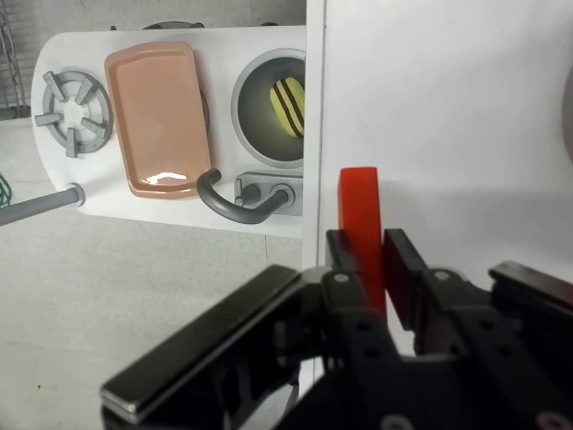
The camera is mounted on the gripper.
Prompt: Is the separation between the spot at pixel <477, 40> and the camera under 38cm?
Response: yes

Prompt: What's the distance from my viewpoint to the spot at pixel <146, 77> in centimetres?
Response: 65.6cm

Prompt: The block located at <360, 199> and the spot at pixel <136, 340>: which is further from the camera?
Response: the spot at pixel <136, 340>

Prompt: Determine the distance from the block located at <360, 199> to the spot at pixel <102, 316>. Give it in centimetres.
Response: 149.9cm

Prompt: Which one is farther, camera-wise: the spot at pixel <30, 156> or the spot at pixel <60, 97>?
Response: the spot at pixel <30, 156>

